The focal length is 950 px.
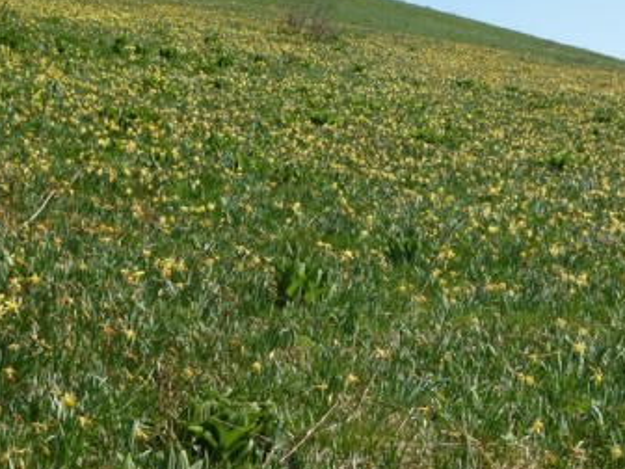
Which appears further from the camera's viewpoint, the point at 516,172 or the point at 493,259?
the point at 516,172

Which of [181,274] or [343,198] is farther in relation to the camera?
[343,198]

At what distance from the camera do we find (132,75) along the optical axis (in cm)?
1938

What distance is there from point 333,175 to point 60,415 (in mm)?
8622

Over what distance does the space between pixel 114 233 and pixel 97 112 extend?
6.54 metres

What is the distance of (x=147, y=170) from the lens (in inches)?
441

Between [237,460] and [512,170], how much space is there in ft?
38.1

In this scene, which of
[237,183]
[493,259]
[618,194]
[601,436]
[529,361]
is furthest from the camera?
[618,194]

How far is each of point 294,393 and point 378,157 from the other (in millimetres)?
9757

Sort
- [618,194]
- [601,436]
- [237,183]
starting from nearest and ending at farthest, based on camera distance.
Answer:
[601,436] → [237,183] → [618,194]

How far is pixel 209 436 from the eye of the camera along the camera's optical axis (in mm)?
4639

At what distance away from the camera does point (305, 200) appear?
446 inches

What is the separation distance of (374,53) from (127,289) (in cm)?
3272

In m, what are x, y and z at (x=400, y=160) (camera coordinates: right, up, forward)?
(1.40, 1.16, 14.93)

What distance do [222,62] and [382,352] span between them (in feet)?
63.0

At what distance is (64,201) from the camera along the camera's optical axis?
30.1ft

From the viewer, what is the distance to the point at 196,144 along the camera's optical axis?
13156mm

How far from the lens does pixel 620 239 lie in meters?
11.3

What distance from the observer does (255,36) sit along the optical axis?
3596 centimetres

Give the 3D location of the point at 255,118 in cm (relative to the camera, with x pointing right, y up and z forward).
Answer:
(-99, 205, 1684)

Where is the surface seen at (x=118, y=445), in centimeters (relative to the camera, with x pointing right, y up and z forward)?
(-91, -99, 453)

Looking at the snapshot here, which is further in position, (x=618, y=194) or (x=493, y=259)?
(x=618, y=194)

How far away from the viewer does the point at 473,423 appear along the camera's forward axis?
5209 millimetres
